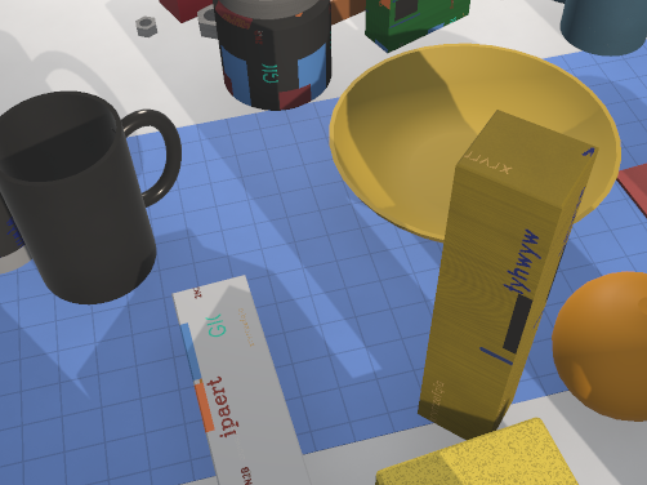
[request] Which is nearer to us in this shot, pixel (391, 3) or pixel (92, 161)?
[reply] pixel (92, 161)
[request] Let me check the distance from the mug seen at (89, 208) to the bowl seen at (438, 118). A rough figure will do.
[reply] ~270 mm
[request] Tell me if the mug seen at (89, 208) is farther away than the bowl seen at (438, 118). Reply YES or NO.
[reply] NO
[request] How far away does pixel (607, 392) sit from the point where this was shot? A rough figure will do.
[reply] ~410 mm
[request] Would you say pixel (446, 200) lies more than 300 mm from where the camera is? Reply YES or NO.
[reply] YES
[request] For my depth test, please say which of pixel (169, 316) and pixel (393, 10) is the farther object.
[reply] pixel (393, 10)
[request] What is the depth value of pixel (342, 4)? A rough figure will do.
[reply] ~669 mm
